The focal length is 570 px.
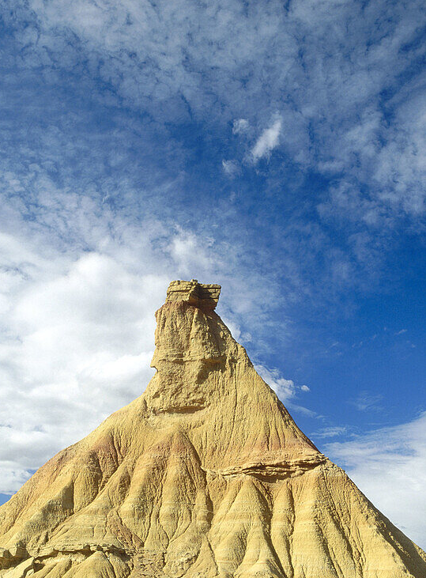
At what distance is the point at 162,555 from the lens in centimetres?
4860

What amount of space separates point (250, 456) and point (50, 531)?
20829mm

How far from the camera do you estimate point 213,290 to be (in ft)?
242

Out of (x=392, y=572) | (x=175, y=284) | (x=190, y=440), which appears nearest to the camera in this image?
(x=392, y=572)

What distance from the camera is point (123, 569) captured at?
45.9 meters

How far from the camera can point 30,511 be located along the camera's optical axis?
54.5 m

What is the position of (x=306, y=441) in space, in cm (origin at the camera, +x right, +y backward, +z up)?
(971, -5942, -1605)

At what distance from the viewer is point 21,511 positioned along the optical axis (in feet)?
186

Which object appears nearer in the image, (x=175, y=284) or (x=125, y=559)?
(x=125, y=559)

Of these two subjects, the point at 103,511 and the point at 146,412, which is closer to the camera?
the point at 103,511

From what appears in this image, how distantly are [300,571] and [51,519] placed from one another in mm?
23223

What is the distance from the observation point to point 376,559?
4667 cm

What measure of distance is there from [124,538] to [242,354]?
26674 millimetres

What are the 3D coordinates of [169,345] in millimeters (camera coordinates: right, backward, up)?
(-5243, -68335, -6883)

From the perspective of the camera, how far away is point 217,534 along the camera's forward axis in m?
50.8

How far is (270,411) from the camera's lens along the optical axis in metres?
62.2

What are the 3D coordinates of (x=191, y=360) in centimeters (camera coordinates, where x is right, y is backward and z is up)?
(-254, -6715, -863)

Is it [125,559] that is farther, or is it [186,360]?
[186,360]

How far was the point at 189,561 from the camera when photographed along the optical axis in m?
47.8

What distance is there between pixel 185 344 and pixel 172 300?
21.4 feet

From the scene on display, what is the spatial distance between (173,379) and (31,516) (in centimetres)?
2181

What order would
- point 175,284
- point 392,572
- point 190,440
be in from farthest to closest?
point 175,284
point 190,440
point 392,572

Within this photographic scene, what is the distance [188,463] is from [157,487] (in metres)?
4.27
